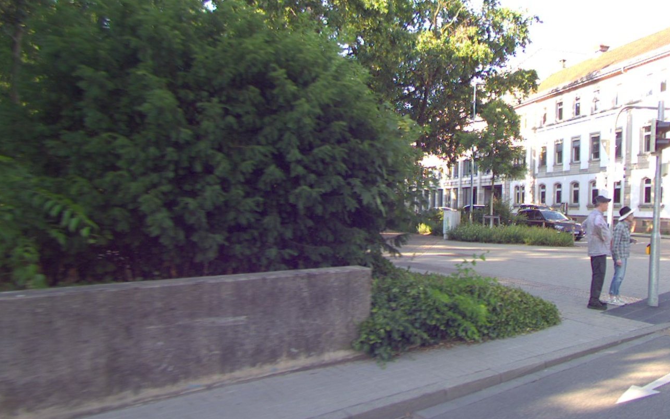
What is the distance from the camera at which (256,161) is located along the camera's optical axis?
5296 mm

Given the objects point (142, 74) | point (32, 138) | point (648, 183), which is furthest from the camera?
point (648, 183)

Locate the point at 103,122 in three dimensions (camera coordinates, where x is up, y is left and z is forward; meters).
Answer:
(0.76, 2.08, 4.90)

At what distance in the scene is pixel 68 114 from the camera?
531 cm

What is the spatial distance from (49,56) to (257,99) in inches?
73.1

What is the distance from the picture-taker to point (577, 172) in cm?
4495

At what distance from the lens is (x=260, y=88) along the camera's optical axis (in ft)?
18.5

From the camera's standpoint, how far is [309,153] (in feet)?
17.6

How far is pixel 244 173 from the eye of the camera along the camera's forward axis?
5.23 meters

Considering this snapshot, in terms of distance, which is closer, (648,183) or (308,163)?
(308,163)

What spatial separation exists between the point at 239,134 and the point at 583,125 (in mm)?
44274

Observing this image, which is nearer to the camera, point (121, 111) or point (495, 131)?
point (121, 111)

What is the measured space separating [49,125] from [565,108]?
4754 cm

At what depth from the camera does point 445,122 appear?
3437 centimetres

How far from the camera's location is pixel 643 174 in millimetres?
36061

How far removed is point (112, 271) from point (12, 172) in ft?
4.95

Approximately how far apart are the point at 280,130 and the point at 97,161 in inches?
66.3

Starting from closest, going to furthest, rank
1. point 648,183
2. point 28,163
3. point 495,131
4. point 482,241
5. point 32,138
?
point 28,163
point 32,138
point 482,241
point 495,131
point 648,183

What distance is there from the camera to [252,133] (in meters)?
5.37

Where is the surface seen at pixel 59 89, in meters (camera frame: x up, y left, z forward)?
(1.12, 2.66, 5.30)

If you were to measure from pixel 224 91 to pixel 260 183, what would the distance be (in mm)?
941

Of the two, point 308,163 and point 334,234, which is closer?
point 308,163

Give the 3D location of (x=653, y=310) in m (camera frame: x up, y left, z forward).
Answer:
(-1.54, -5.03, 7.81)
